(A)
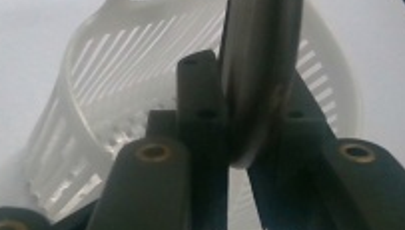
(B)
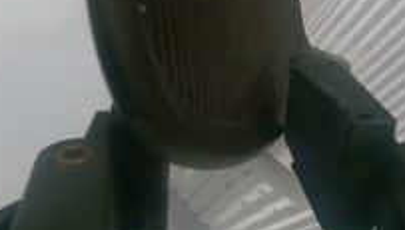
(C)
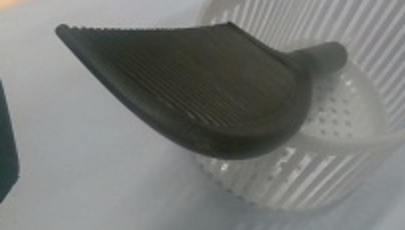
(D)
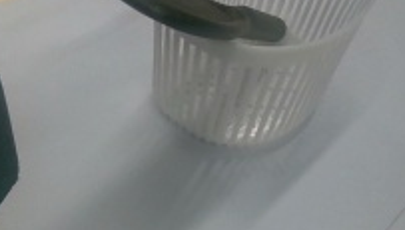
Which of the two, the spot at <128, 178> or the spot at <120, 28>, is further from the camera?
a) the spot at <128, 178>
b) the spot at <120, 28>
b
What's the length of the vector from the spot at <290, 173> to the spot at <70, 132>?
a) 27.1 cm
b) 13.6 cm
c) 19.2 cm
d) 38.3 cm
b
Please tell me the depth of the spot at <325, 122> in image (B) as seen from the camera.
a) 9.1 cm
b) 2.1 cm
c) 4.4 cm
a
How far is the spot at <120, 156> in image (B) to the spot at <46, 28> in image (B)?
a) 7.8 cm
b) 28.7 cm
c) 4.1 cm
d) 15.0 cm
d
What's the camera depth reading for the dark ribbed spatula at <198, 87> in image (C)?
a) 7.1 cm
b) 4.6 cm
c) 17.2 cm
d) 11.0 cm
d
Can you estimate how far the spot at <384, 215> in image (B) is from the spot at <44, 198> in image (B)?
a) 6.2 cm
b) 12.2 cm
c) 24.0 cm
a
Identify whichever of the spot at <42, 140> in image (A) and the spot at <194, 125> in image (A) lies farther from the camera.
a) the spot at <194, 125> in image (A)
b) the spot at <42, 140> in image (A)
b
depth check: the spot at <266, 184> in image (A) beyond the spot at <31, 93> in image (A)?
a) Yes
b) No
b
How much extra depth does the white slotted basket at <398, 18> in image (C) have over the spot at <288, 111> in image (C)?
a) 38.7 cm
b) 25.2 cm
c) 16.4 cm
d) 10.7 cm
d
